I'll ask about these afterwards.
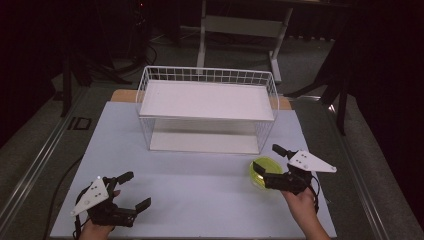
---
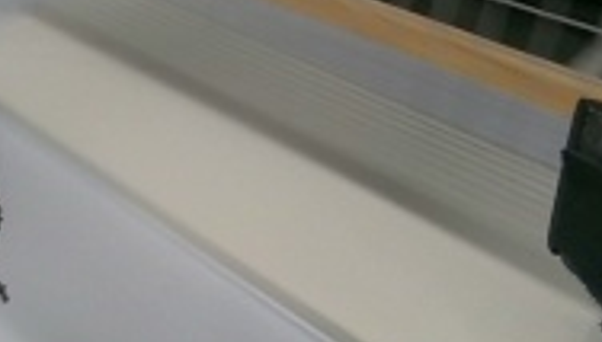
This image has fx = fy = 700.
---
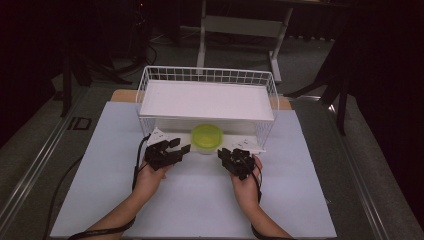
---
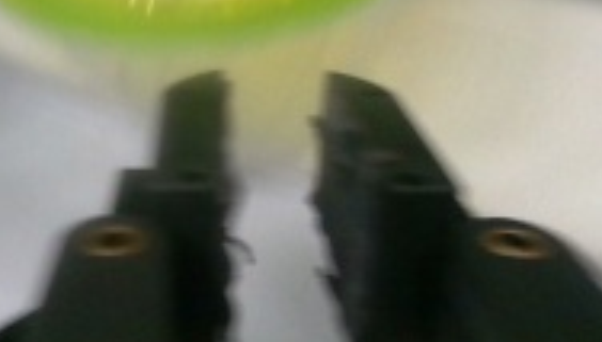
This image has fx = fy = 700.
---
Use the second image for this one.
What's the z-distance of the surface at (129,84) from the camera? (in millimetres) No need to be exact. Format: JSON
{"value_mm": 404}

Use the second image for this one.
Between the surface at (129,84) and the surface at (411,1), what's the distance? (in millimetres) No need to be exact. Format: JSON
{"value_mm": 244}

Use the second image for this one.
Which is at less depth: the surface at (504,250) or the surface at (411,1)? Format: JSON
{"value": "surface at (504,250)"}

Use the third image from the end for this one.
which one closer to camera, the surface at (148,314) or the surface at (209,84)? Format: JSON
{"value": "surface at (148,314)"}

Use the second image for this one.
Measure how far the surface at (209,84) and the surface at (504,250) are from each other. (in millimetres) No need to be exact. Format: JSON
{"value_mm": 186}

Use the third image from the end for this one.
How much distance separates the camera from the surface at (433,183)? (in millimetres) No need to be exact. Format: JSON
{"value_mm": 363}

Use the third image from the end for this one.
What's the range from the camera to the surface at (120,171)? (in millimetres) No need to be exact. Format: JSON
{"value_mm": 347}

